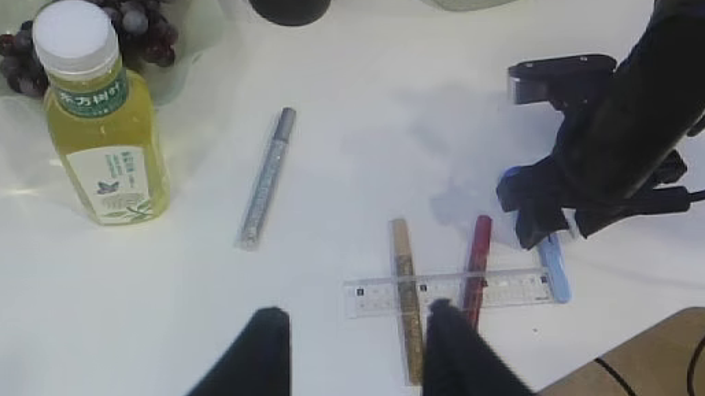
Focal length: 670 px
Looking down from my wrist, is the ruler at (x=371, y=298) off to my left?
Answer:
no
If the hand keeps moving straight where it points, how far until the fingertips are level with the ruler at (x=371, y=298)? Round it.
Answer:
Still 0.35 meters.
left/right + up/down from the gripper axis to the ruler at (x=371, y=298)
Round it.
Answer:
You'd move 0.01 meters to the right and 0.20 meters down.
